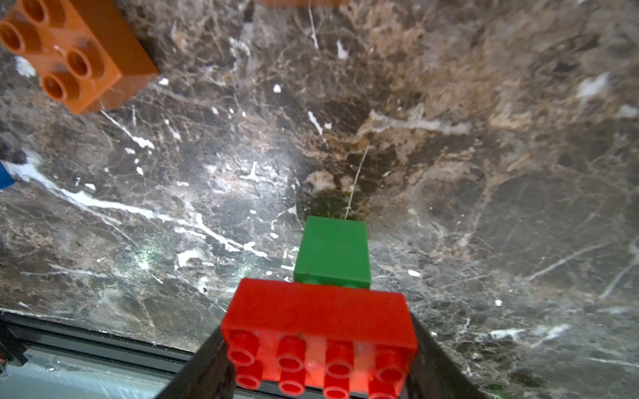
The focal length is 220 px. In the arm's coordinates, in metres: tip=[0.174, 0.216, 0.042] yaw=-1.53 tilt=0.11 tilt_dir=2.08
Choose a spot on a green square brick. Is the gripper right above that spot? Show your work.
Green square brick: pixel (333, 252)
Going straight down, the gripper lands at: (320, 325)
Gap right in the image ≈ 0.004 m
Gap up in the image ≈ 0.022 m
Image right, in the arm's axes = (cos(yaw), sin(yaw)) = (cos(-1.53), sin(-1.53)) = (0.041, -0.999)
Image up, in the arm's axes = (-sin(yaw), cos(yaw)) = (0.999, 0.041)
Move = gap right × image right + gap up × image up = 0.004 × (0.041, -0.999) + 0.022 × (0.999, 0.041) = (0.022, -0.003) m
Goal = tip + move = (0.174, 0.216) + (0.022, -0.003) = (0.196, 0.213) m
Distance to move = √(0.022² + (-0.003)²) = 0.022 m
Lined up (within 0.02 m)? 0.022 ≥ 0.02, so no
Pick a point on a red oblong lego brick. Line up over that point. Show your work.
Red oblong lego brick: pixel (318, 310)
Going straight down, the gripper lands at: (320, 325)
Gap right in the image ≈ 0.000 m
Gap up in the image ≈ 0.021 m
Image right, in the arm's axes = (cos(yaw), sin(yaw)) = (cos(-1.53), sin(-1.53)) = (0.041, -0.999)
Image up, in the arm's axes = (-sin(yaw), cos(yaw)) = (0.999, 0.041)
Move = gap right × image right + gap up × image up = 0.000 × (0.041, -0.999) + 0.021 × (0.999, 0.041) = (0.021, 0.001) m
Goal = tip + move = (0.174, 0.216) + (0.021, 0.001) = (0.195, 0.217) m
Distance to move = √(0.021² + 0.001²) = 0.021 m
Lined up before moving (within 0.02 m)? 0.021 ≥ 0.02, so no
